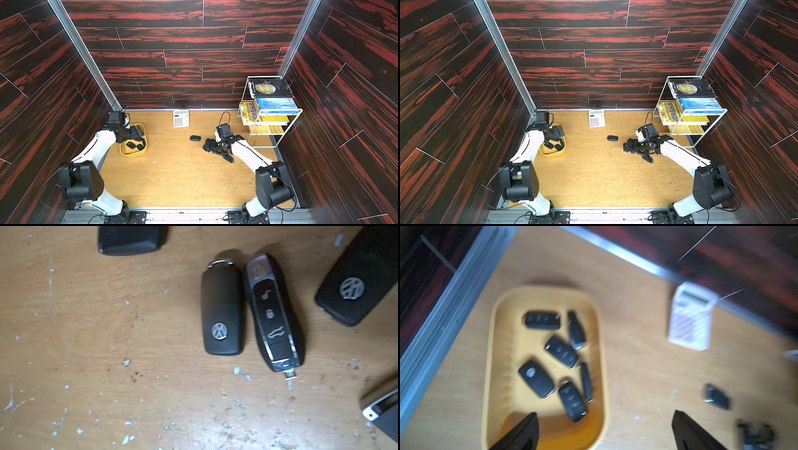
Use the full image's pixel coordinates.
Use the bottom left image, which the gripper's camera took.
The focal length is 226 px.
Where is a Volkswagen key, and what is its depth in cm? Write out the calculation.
Pixel: (221, 311)
Edge pixels: (200, 308), (244, 307)
Size in the image = √((244 - 200)² + (308 - 307)²) = 44 px
Physical size ≈ 3.4 cm
Distance from the camera = focal length × physical size / size in the image = 226 × 3.4 / 44 = 17.5 cm
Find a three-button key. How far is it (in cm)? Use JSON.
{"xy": [274, 313], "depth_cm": 15.2}
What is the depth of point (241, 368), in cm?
18.6
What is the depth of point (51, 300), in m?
0.27
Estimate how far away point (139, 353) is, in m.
0.23
